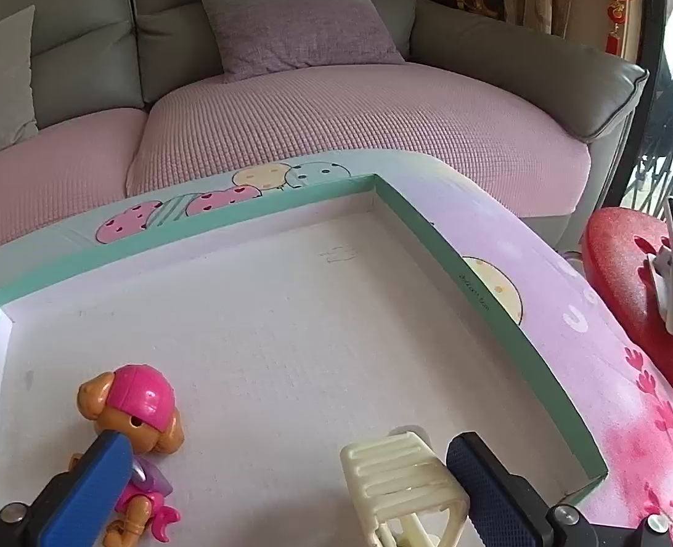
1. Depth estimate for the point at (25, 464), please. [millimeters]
129 millimeters
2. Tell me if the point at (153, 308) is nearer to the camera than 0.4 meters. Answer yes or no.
yes
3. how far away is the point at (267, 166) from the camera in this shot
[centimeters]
35.3 centimeters
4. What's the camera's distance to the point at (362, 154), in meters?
0.373 meters
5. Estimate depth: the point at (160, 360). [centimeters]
18.3 centimeters
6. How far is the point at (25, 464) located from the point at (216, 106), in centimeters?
52.7 centimeters
